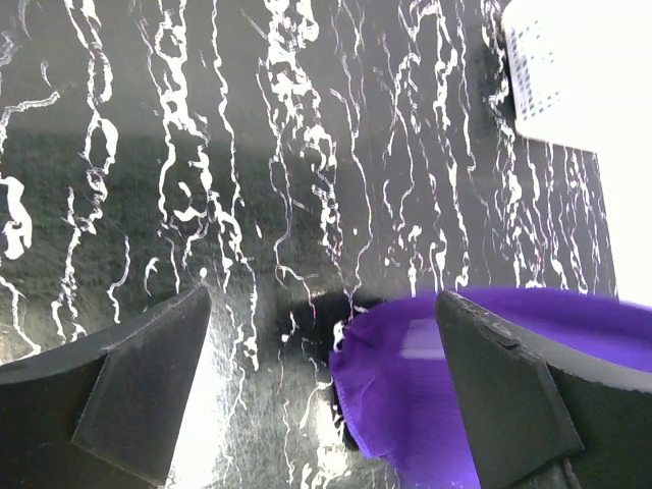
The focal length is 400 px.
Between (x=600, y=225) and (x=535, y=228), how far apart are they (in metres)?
0.19

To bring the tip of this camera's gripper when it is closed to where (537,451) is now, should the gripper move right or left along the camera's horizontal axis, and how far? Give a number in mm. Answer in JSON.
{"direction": "right", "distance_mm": 44}

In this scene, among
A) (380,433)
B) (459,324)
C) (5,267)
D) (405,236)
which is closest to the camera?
(459,324)

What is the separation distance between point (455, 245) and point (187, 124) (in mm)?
321

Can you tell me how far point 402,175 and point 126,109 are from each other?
0.909 ft

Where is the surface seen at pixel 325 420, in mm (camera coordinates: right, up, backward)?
(-2, -156, -358)

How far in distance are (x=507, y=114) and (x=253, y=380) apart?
497mm

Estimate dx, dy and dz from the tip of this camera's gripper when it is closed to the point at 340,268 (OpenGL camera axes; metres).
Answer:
(0.015, 0.000, -0.236)

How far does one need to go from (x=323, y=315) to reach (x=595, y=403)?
31.3 cm

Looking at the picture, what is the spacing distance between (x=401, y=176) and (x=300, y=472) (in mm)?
309

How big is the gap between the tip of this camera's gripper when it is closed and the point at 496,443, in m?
0.07

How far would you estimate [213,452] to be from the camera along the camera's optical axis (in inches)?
12.00

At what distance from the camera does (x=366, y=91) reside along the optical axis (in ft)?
1.41

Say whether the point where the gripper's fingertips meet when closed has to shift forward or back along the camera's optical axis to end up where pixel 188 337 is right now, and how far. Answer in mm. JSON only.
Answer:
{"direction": "back", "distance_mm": 20}

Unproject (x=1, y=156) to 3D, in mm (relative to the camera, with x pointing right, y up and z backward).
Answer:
(-214, 60, -258)

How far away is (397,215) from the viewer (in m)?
0.43

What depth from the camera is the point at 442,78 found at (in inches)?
19.62

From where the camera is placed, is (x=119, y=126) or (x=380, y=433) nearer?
(x=119, y=126)

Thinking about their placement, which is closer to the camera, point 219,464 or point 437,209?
point 219,464

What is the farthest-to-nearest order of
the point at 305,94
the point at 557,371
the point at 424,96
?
the point at 424,96
the point at 305,94
the point at 557,371

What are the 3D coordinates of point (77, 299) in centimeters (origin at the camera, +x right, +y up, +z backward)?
(-17.1, -3.5, -27.0)

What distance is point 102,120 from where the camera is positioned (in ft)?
0.95

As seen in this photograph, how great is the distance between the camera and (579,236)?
624 millimetres

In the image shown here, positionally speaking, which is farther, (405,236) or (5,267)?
(405,236)

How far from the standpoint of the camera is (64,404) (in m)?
0.07

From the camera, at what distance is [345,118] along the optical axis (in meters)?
0.41

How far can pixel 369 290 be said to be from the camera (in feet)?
1.31
